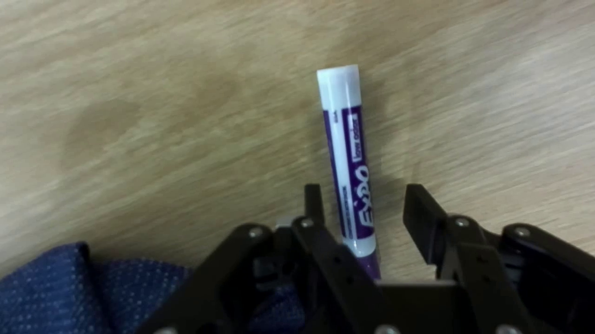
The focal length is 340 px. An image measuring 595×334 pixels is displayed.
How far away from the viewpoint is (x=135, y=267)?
17.2 centimetres

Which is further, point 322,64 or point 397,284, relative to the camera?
point 322,64

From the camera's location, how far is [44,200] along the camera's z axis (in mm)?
186

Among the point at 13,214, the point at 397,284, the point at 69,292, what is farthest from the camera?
the point at 13,214

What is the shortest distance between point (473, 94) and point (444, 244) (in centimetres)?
8.1

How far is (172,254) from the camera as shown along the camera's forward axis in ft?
0.63

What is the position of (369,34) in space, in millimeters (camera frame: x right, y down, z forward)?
(32, -63, 158)

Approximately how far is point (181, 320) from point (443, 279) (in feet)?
0.29

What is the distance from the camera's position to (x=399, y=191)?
7.03 inches

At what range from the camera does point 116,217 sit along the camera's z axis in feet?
0.62

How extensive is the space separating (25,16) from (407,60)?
181 mm

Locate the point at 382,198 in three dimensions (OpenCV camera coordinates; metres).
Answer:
(0.043, 0.016, 0.180)

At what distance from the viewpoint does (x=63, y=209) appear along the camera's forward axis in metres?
0.19

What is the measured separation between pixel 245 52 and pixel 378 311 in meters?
0.13

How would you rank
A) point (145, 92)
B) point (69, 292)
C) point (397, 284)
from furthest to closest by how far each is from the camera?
point (145, 92), point (69, 292), point (397, 284)

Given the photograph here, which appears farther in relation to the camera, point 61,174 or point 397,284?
point 61,174

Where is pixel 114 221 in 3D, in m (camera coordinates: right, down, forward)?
(-0.103, 0.029, 0.189)

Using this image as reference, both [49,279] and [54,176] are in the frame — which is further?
[54,176]

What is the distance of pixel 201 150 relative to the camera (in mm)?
176

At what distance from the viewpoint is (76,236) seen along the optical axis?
192mm

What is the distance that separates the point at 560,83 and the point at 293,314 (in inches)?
6.63

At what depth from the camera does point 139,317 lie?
15.1cm

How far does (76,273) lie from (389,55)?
0.17m
